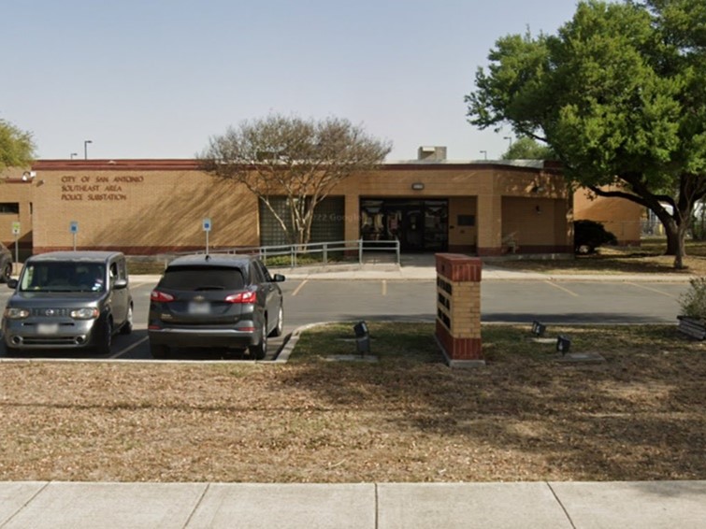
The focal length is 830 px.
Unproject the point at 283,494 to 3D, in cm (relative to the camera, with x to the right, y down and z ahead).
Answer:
(-49, 163, 591)

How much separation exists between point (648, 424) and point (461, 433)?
181cm

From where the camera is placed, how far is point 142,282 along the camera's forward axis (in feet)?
90.1

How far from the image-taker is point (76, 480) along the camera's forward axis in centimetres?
625

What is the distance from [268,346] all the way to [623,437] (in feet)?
23.2

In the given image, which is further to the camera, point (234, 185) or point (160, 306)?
point (234, 185)

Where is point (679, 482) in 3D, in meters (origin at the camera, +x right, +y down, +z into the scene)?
(2.41, 1.61, 6.12)

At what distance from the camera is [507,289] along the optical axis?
81.1 ft

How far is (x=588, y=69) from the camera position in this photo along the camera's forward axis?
29.2 m

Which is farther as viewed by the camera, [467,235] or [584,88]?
[467,235]

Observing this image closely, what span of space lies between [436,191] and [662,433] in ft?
92.8

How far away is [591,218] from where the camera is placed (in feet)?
151

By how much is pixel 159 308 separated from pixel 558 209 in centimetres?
3028

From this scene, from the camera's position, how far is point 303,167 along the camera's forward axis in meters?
32.2

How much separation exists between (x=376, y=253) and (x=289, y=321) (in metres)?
20.5

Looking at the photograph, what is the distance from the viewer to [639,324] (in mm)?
14654

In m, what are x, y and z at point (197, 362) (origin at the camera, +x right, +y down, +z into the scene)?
(-2.07, 1.30, 11.14)

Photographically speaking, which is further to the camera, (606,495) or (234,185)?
(234,185)

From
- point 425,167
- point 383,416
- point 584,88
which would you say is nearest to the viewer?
point 383,416

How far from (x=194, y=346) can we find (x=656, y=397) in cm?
597

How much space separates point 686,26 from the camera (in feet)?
100

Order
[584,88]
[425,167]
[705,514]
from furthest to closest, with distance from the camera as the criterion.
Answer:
[425,167], [584,88], [705,514]

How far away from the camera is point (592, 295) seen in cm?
2256
